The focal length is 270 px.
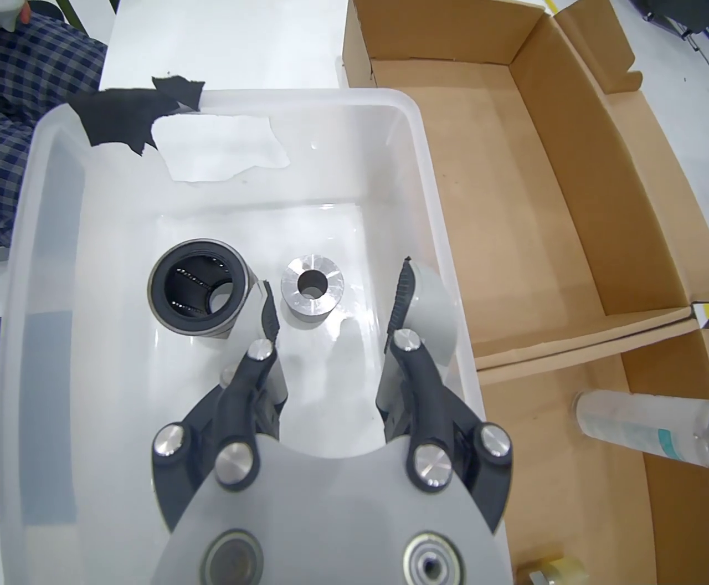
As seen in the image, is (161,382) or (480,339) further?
(480,339)

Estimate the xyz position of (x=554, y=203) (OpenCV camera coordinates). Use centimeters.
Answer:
(21.4, -8.2, 25.5)

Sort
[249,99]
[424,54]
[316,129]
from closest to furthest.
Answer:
[249,99] → [316,129] → [424,54]

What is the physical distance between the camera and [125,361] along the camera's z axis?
7.25 inches

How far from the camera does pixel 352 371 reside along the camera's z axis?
201 millimetres

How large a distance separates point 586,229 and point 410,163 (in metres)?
0.22

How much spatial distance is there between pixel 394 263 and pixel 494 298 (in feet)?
0.35

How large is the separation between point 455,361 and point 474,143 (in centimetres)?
24.5

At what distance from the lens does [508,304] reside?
8.81 inches

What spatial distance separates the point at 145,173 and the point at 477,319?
266 millimetres

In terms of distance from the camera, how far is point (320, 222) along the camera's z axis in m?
0.23

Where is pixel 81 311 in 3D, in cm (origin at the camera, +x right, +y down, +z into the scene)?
(-15.6, 1.6, 15.2)

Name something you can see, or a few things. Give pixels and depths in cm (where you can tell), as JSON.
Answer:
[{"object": "steel bushing", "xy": [312, 293]}, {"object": "torn white label", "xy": [221, 150], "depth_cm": 17.5}, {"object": "clear plastic bin", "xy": [411, 138]}, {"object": "linear bearing", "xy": [198, 288], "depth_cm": 16.9}]

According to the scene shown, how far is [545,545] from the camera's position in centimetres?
18.3

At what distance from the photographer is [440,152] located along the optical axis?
10.00 inches

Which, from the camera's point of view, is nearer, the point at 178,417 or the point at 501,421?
the point at 178,417

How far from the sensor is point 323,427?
0.19 meters

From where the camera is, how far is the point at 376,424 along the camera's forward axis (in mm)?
194
